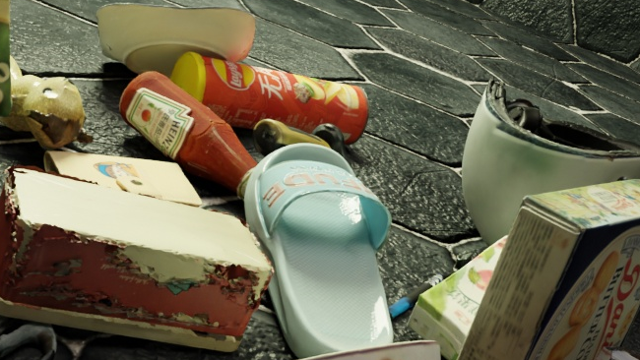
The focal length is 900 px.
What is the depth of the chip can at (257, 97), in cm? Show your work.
Edge pixels: (170, 78), (367, 120)
Actual size parallel to the image plane ~ 21.9 cm
Size in the image = sqrt((367 - 170)**2 + (120 - 78)**2) = 201 px
Distance = focal length * actual size / size in the image = 900 * 21.9 / 201 = 98.1 cm
